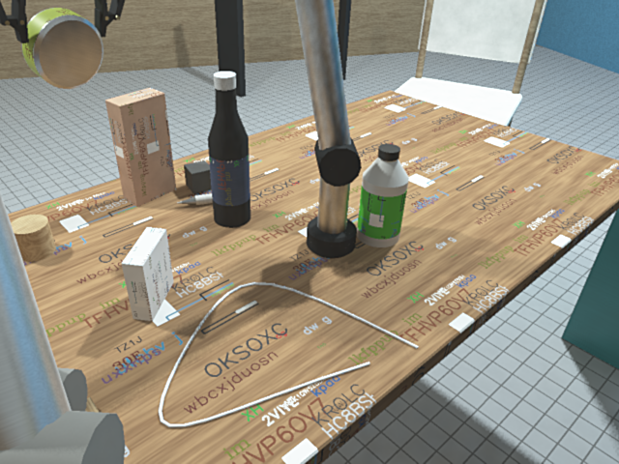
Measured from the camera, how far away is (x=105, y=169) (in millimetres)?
2353

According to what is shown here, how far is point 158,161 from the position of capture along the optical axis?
2.719 feet

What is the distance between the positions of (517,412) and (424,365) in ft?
2.917

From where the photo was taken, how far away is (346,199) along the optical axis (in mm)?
701

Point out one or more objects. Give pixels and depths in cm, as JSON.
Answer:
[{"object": "cube", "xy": [197, 176], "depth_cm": 86.1}, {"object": "bottle", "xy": [382, 199], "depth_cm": 71.5}]

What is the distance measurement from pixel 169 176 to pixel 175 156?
1.719 m

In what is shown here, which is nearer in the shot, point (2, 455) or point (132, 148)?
point (2, 455)

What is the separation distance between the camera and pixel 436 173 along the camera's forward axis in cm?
97.1

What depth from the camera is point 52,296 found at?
63.9cm

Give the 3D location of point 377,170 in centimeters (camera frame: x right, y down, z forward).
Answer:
(9.4, -8.5, 70.9)

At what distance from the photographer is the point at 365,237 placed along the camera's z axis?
2.497ft

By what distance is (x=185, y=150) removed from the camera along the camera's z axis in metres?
2.561

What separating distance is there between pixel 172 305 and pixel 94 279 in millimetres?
127

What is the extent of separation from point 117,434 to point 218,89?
54.7 cm

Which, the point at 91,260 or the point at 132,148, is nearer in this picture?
the point at 91,260

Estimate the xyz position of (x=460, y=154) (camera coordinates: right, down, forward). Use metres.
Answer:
(0.306, -0.158, 1.047)

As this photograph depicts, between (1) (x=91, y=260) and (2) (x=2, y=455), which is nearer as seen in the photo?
(2) (x=2, y=455)

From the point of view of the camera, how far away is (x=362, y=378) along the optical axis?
0.552 meters
